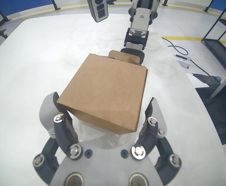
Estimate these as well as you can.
| camera depth of the spot at pixel x=181, y=167 (metres) | 0.118 |
| the spot at pixel x=150, y=22 distance to camera (metres) | 0.139 |
| closest to lens, the small grey box near x=182, y=60 or the spot at pixel x=178, y=86 | spot at pixel x=178, y=86 |
| range to the spot at pixel x=28, y=55 (metres) | 0.230 |
